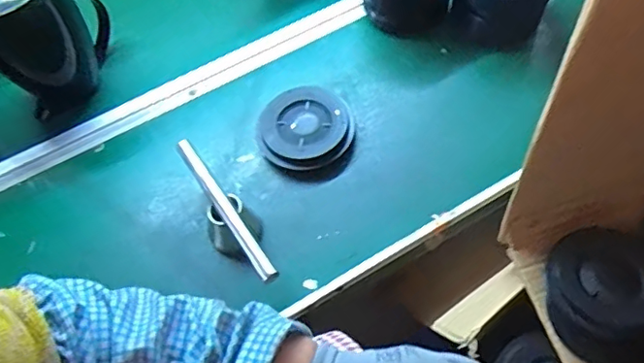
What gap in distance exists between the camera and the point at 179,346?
1.261 ft

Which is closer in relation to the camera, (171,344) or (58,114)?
(171,344)

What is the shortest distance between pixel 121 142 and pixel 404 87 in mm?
386

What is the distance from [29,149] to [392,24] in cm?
51.7

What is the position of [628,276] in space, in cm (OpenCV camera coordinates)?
(31.3, 9.6, 54.1)

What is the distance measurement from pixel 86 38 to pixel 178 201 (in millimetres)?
273

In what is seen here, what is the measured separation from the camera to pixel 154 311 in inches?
15.39

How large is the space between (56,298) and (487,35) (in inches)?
23.86

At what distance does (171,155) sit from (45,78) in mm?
206

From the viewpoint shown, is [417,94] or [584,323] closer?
[584,323]

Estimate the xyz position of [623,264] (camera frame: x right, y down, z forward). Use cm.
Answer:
(30.9, 8.5, 54.4)

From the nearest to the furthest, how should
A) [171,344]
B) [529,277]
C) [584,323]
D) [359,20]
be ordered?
[171,344], [584,323], [529,277], [359,20]

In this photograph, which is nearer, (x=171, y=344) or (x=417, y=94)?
(x=171, y=344)

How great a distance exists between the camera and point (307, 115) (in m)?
0.694

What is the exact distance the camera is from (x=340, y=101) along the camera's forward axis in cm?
71.7

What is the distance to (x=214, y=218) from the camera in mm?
606

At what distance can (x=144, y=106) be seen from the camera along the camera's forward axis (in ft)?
2.439

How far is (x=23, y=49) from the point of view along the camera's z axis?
723 mm

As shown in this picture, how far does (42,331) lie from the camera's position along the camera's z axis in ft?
1.183

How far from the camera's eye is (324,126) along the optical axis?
0.680m

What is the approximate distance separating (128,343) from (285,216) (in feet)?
1.019

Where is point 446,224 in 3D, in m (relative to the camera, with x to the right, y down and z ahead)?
(0.145, 0.050, 0.627)

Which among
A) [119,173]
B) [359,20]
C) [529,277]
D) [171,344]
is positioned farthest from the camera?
[359,20]
